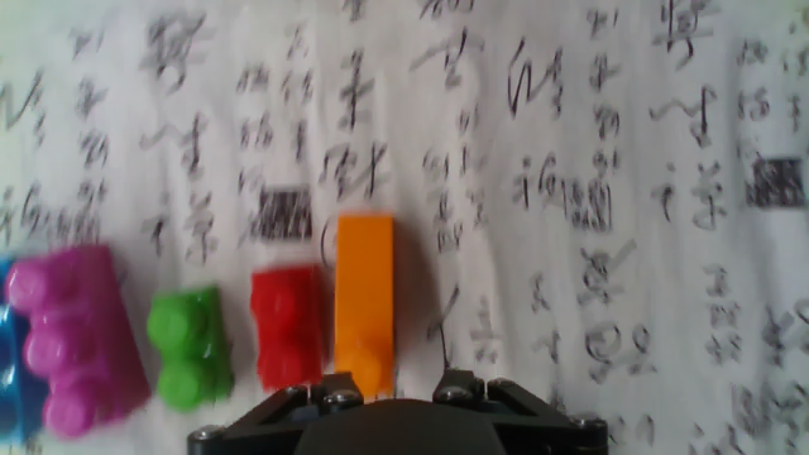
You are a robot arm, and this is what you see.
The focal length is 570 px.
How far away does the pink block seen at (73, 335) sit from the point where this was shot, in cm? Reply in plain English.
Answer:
Along the camera's viewing axis, the pink block seen at (73, 335) is 28.7 centimeters out.
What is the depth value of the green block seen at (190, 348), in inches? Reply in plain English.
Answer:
The green block seen at (190, 348) sits 12.1 inches from the camera.
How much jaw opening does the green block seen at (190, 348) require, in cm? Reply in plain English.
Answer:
To fit around the green block seen at (190, 348), the fingers should spread 3.5 centimeters.
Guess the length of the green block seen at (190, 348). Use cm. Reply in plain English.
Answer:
The estimate for the length of the green block seen at (190, 348) is 6.1 centimeters.
